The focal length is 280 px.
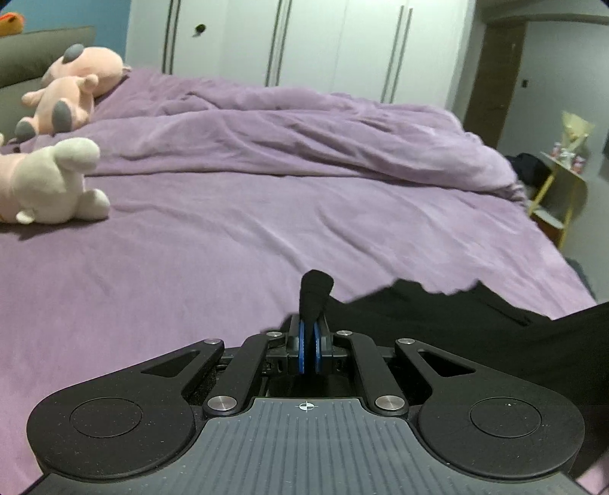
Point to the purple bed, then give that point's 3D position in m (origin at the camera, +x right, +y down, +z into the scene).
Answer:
(247, 229), at (-0.086, -0.035, 0.422)

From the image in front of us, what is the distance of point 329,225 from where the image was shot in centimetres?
45.7

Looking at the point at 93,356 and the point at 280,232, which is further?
the point at 280,232

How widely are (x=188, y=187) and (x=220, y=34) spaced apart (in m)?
1.66

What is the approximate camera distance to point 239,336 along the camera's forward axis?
26.9 centimetres

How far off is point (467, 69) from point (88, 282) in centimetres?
421.4

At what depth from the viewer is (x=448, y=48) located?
142.2 cm

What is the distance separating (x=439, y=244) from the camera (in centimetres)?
46.2

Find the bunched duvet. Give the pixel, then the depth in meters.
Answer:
[305, 133], 0.631 meters

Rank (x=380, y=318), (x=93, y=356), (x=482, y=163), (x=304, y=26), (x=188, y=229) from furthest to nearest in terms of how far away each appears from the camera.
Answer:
(x=304, y=26) > (x=482, y=163) > (x=188, y=229) > (x=380, y=318) > (x=93, y=356)

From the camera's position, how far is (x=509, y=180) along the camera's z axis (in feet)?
2.48

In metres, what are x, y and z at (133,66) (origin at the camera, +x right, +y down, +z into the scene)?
(-1.282, -1.389, 1.489)

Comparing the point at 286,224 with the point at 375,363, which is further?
the point at 286,224

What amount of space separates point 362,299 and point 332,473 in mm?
283

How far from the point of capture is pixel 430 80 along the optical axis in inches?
62.58

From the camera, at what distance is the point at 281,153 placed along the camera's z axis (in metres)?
0.62

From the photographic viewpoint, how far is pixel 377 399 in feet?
0.20

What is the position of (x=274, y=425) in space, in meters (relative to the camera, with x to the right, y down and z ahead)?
(-0.007, 0.038, 0.054)

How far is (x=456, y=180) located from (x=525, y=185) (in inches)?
64.10
